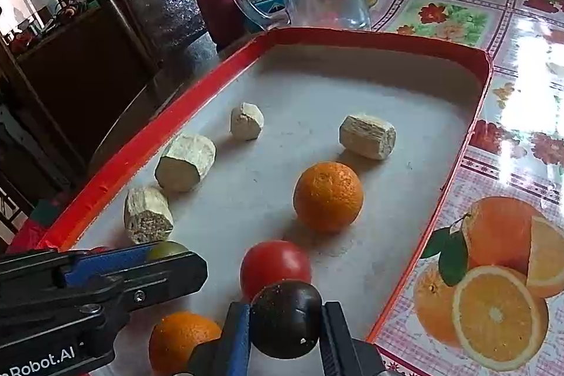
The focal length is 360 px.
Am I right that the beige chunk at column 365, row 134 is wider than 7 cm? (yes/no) No
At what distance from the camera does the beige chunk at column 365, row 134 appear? Approx. 19.1 cm
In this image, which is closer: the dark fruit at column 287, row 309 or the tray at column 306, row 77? The dark fruit
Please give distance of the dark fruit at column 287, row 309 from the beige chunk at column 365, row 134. Approx. 11.8 cm
